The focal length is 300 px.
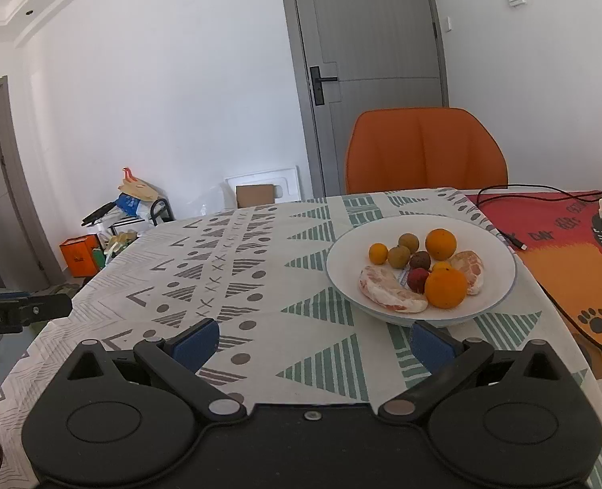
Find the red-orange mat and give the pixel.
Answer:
(551,241)

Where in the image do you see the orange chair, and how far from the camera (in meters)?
(424,150), 0.778 meters

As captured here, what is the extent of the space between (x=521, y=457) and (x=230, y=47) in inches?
74.95

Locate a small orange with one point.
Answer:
[378, 252]

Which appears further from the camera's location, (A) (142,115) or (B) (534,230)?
(A) (142,115)

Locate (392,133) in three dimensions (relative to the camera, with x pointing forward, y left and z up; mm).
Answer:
(763, -251, 309)

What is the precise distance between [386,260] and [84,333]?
41.3cm

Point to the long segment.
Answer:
(390,291)

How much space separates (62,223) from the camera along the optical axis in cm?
204.2

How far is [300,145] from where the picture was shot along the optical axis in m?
1.70

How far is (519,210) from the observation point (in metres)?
0.44

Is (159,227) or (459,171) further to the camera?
(459,171)

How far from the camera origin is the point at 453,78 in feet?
4.31

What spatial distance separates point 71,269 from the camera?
2.08 meters

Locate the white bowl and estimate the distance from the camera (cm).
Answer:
(397, 316), 22.5 cm

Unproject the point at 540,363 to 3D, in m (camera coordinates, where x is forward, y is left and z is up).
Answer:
(0.062, -0.070, -0.035)

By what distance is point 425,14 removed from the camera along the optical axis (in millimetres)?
1241

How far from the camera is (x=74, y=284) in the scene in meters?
2.05

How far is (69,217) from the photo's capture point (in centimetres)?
201.4

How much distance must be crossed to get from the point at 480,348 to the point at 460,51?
1661mm

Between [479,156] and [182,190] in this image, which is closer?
[479,156]

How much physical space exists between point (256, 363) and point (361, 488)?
0.766ft

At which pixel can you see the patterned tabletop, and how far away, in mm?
(264, 265), 395 mm
